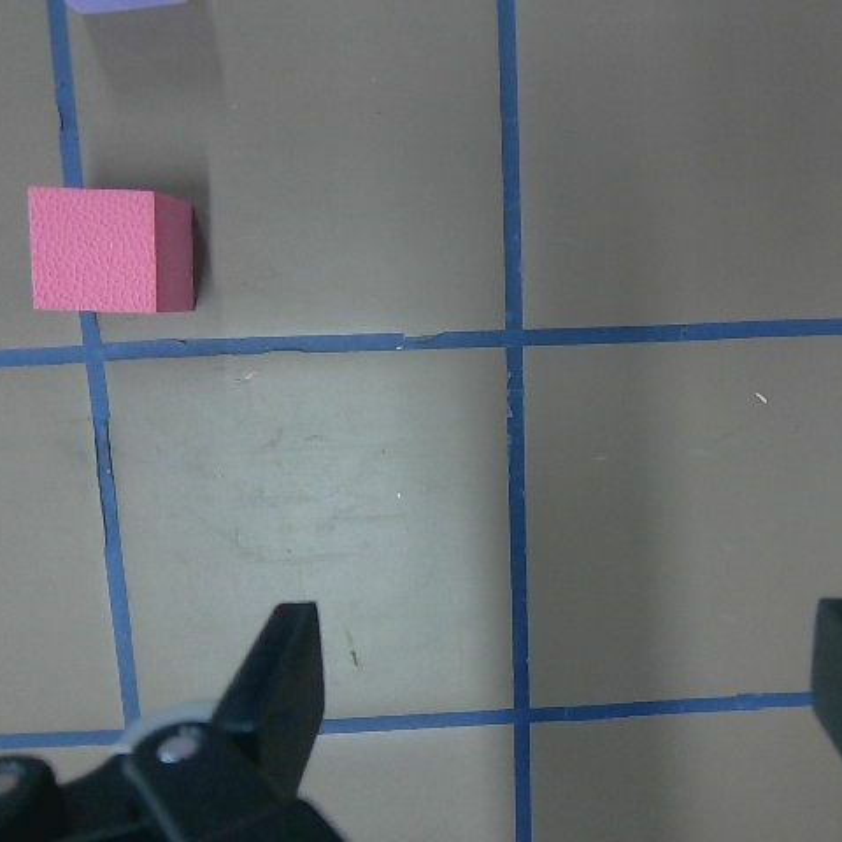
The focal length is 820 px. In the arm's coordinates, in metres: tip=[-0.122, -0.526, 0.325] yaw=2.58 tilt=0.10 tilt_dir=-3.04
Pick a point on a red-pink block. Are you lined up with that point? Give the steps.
Red-pink block: pixel (113, 249)
Spot straight below the gripper: (497, 404)
Gap right in the picture ≈ -0.188 m
Gap up in the picture ≈ 0.088 m
Picture right, in the arm's axes = (cos(yaw), sin(yaw)) = (cos(2.58), sin(2.58)) = (-0.846, 0.533)
Picture up, in the arm's axes = (-sin(yaw), cos(yaw)) = (-0.533, -0.846)
Move = gap right × picture right + gap up × picture up = -0.188 × (-0.846, 0.533) + 0.088 × (-0.533, -0.846) = (0.112, -0.175) m
Goal = tip + move = (-0.122, -0.526) + (0.112, -0.175) = (-0.010, -0.701) m
Distance to move = √(0.112² + (-0.175)²) = 0.208 m
Lined up (within 0.02 m)? 0.208 ≥ 0.02, so no
